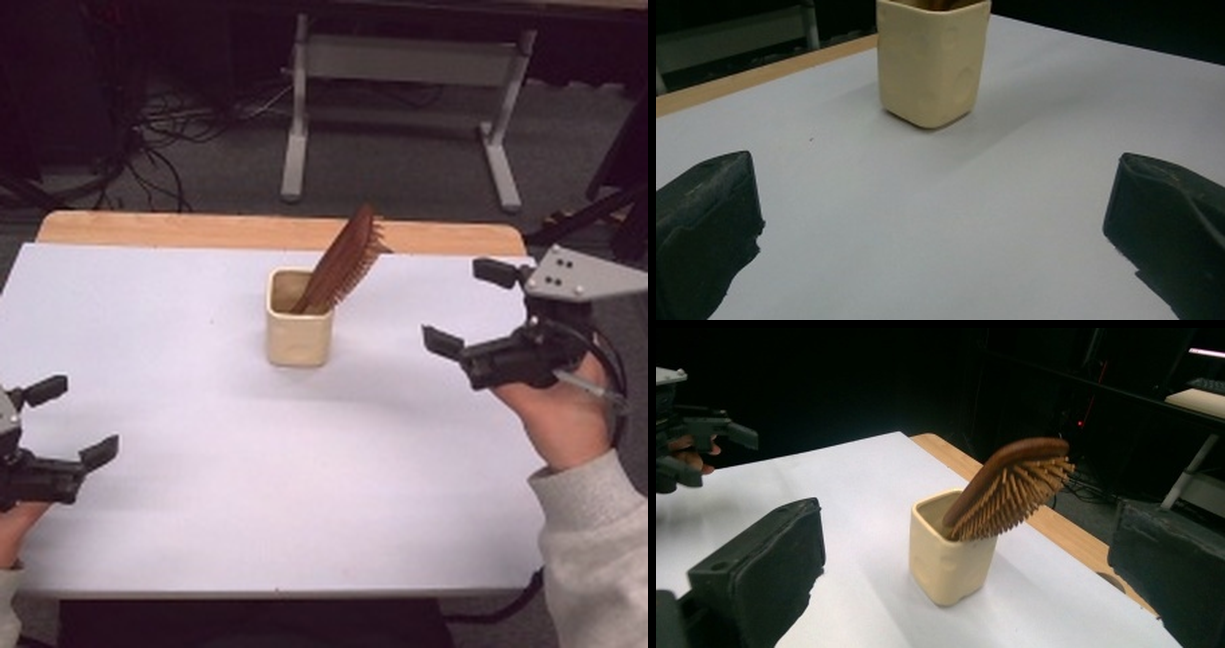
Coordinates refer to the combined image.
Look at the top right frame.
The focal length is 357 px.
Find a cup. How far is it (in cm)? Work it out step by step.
Position in the image: (932, 56)
Opposite edges: (921, 126), (932, 12)
Size in the image = sqrt((932 - 921)**2 + (126 - 12)**2) = 115 px
Real size ~ 10.2 cm
Distance = focal length * real size / size in the image = 357 * 10.2 / 115 = 31.7 cm
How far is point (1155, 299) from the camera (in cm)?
21.1
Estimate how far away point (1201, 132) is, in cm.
35.9
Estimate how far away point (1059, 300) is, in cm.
20.9
